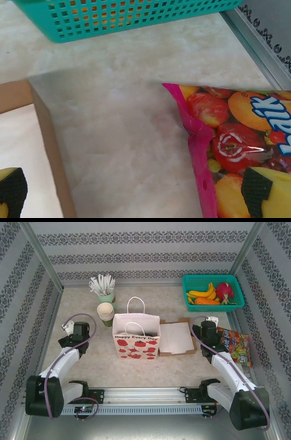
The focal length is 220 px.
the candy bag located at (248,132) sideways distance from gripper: right: 9.6 cm
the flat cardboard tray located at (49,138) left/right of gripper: left
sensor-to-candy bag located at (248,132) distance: 18.7 cm
